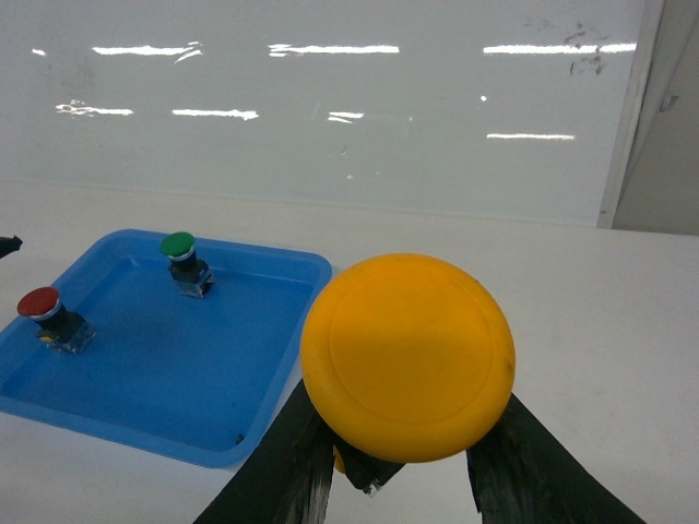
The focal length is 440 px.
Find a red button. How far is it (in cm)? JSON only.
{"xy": [39, 300], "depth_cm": 43.2}
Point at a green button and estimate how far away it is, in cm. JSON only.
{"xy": [176, 245], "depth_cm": 47.8}
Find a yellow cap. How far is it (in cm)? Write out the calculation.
Pixel: (409, 348)
Endpoints: (301, 358), (513, 358)
Size in the image = 513 - 301 = 212 px
Physical size ≈ 3.6 cm
Distance from the camera = focal length · physical size / size in the image = 440 · 3.6 / 212 = 7.5 cm
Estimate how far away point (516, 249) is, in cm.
55.2
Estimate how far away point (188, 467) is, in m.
0.38
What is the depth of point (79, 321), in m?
0.47
